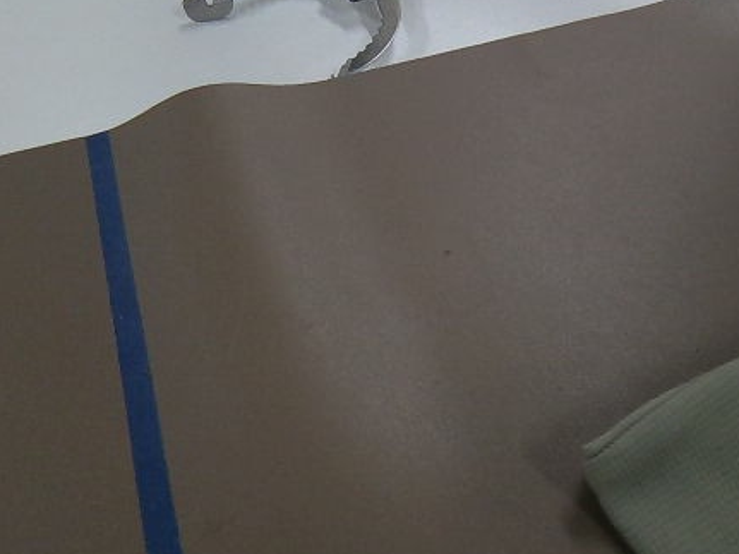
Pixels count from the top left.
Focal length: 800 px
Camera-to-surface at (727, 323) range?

Along the camera's viewing axis, the surface at (727, 323) is 28.0 centimetres out.

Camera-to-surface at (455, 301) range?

Along the camera's viewing axis, the surface at (455, 301) is 29.5 centimetres out.

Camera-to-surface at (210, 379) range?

Along the camera's viewing axis, the surface at (210, 379) is 28.2 centimetres out.

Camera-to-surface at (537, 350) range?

Along the camera's viewing axis, the surface at (537, 350) is 27.9 centimetres out.

